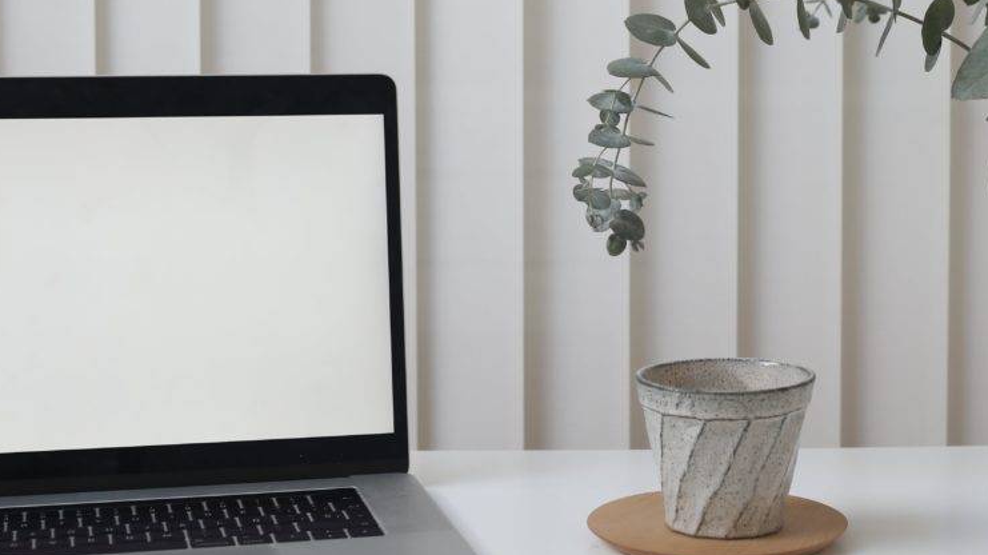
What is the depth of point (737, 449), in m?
0.829
